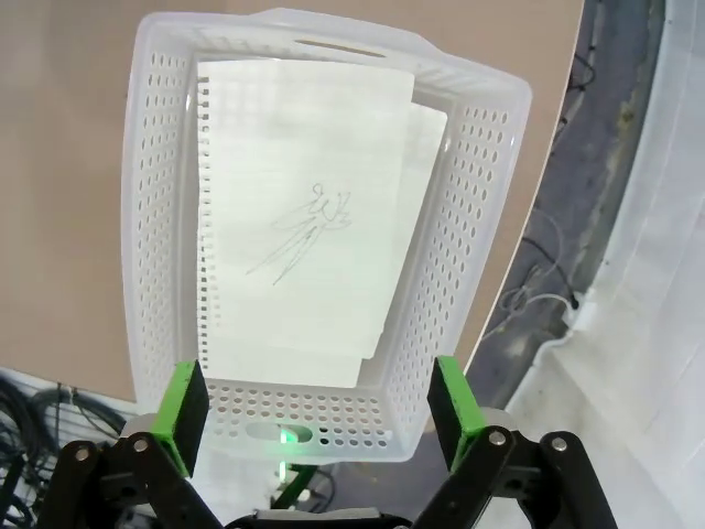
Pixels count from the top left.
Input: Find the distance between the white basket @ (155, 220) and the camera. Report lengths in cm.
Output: Close to 23.4cm.
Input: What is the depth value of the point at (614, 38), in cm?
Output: 103.5cm, roughly.
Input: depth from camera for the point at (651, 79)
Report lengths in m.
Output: 1.104m or so.
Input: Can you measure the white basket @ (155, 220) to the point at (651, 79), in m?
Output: I get 1.704m.
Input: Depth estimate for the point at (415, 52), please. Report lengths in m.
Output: 0.185m or so.
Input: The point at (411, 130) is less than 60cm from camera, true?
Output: Yes
